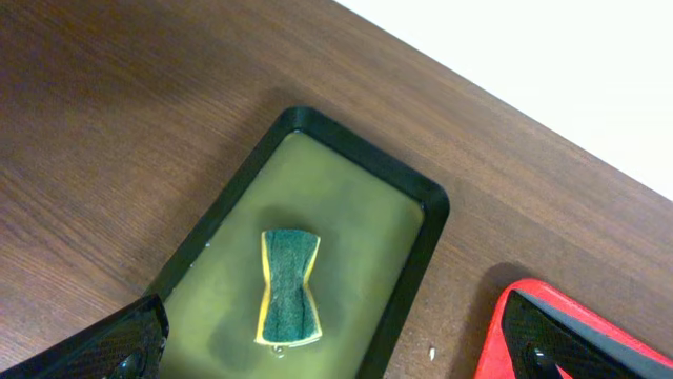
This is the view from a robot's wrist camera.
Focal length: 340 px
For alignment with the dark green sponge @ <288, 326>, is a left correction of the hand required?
yes

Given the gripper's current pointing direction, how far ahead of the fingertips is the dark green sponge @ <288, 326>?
About 0.126 metres.

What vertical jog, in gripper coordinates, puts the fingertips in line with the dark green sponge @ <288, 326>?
Down: 0.146 metres.

